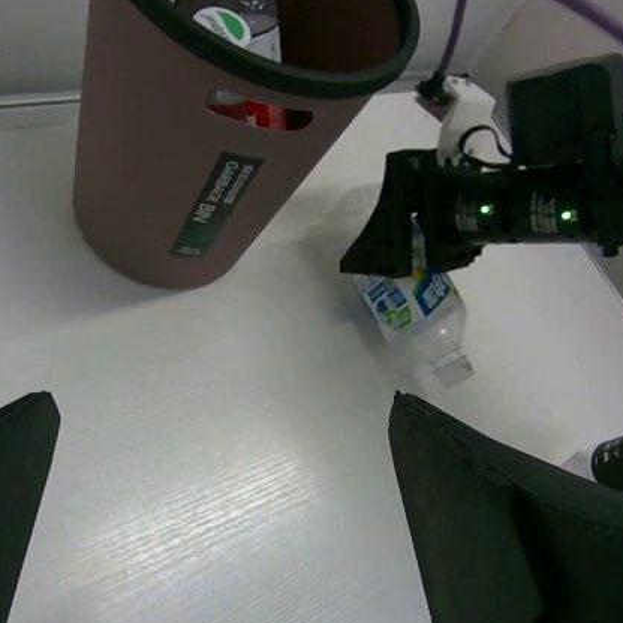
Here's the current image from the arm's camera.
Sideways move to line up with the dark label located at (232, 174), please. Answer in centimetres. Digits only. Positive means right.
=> 0.2
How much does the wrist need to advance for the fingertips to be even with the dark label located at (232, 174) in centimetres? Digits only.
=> 22.2
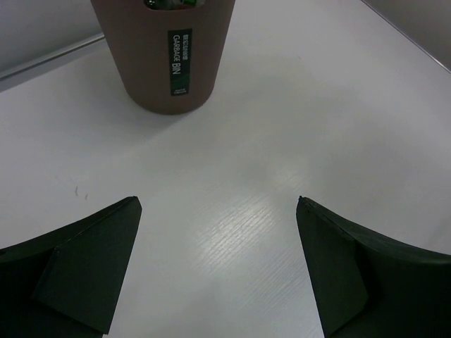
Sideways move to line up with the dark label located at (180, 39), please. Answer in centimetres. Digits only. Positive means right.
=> -4.6
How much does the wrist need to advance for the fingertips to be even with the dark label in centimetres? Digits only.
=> 23.8
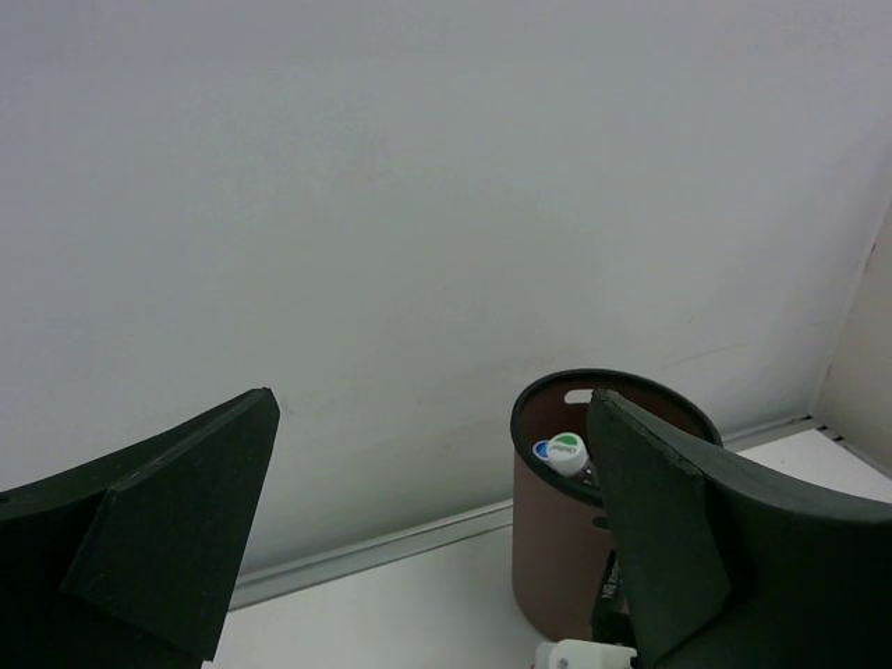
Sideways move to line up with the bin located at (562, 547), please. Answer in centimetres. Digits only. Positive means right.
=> 11.0
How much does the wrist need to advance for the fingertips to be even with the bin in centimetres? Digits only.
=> 9.1
